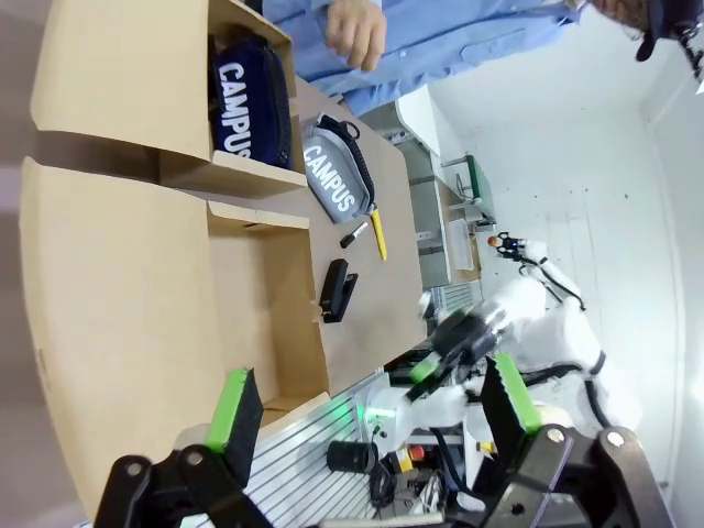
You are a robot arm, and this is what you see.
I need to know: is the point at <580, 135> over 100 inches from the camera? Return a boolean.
true
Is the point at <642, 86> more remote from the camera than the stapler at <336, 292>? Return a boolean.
true
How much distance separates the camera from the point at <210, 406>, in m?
roughly 0.31 metres
